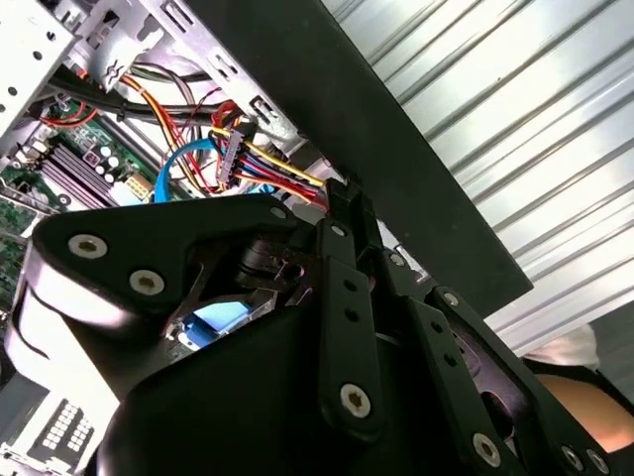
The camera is 33.0 cm above the table.
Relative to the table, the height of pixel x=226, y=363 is 28.1 cm.
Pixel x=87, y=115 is 3.2 cm above the table.
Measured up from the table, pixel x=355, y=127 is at 17.5 cm.
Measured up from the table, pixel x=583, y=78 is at 0.0 cm.
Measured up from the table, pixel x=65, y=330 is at 27.8 cm.
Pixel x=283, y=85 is 17.5 cm above the table.
